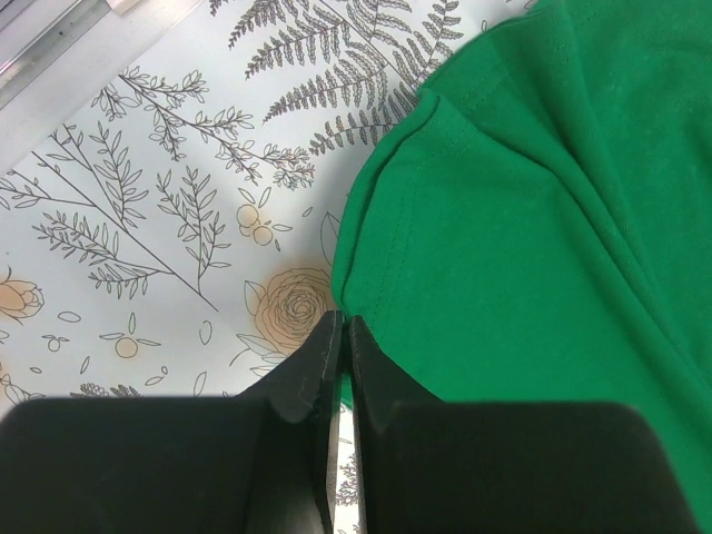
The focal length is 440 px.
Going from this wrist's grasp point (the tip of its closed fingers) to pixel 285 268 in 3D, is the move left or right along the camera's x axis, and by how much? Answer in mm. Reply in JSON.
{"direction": "left", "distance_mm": 26}

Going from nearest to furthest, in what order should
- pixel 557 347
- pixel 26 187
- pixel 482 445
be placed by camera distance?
pixel 482 445 < pixel 26 187 < pixel 557 347

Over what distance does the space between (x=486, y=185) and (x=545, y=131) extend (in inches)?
1.34

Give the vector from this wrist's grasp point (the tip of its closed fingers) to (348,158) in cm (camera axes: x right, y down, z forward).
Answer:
(0.2, -6.6, 3.7)

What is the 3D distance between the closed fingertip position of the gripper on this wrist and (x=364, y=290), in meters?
0.042

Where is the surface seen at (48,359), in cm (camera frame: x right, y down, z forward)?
(-12.5, 3.7, 18.1)

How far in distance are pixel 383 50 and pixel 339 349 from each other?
131 mm

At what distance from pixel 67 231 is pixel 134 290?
0.112 feet

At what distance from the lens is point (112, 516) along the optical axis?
0.028 m

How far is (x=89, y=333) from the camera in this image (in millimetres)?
182

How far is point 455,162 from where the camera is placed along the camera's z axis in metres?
0.185

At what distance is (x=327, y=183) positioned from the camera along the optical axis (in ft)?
0.612

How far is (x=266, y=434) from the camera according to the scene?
0.036m

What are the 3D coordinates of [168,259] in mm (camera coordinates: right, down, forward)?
(-74, -5, 181)

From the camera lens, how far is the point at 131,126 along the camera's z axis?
16.9 centimetres

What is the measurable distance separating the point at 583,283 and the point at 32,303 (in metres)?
0.246

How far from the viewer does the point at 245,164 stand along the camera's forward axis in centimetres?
17.9

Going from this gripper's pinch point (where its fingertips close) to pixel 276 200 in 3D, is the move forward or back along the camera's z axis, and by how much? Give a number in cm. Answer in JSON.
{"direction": "forward", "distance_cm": 3.5}

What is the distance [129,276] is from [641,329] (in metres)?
0.242

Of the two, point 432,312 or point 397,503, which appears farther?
point 432,312

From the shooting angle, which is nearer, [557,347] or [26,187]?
[26,187]

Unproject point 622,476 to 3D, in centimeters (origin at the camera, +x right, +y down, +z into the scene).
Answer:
(1.9, 1.4, 3.0)

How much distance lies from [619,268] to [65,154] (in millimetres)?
247

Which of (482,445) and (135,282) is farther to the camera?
(135,282)

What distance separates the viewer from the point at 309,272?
0.193 meters

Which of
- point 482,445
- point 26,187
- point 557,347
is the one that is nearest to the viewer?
point 482,445

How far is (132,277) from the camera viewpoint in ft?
0.591
